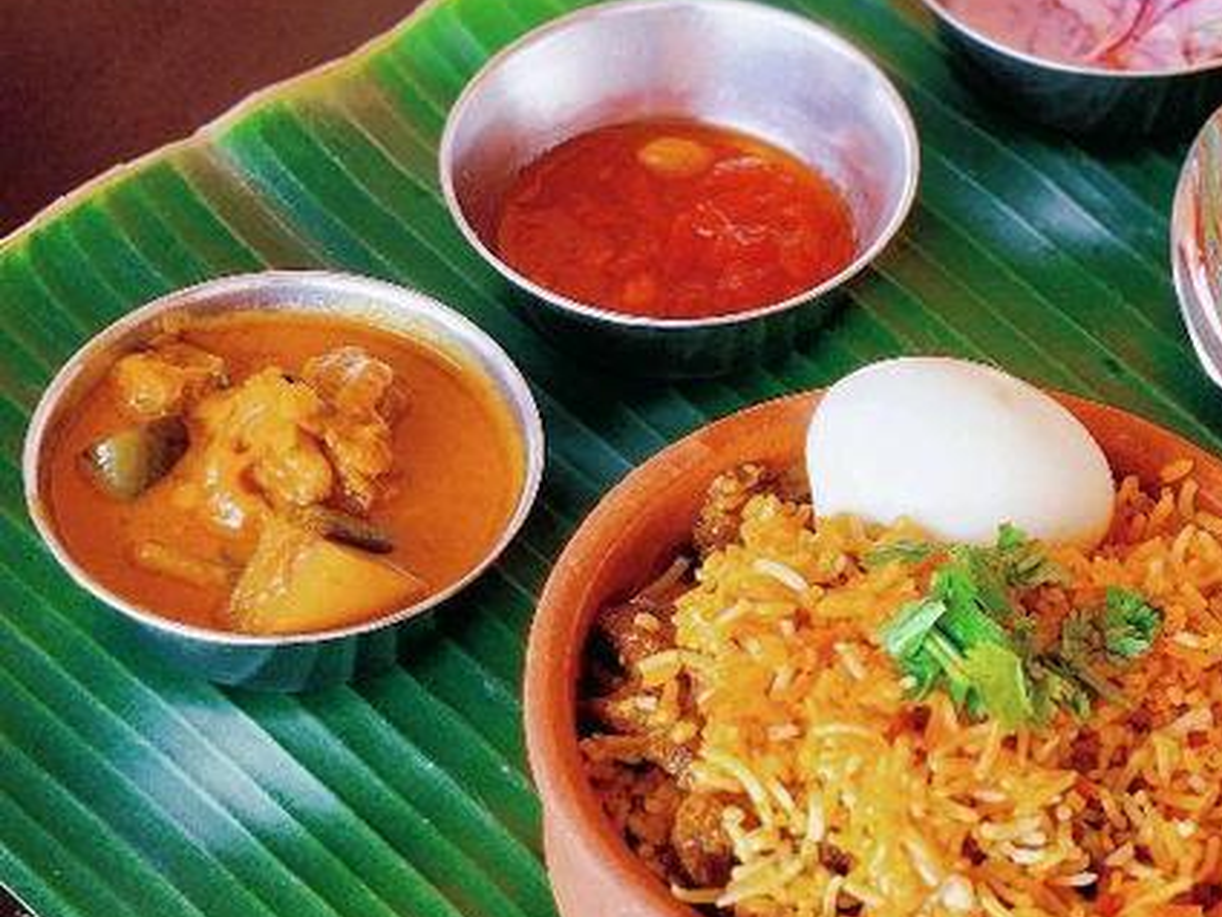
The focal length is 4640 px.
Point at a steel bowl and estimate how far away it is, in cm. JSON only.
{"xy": [289, 298], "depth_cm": 81.2}
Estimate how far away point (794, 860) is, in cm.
70.7
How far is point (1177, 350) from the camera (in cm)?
84.4
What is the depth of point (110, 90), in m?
0.878
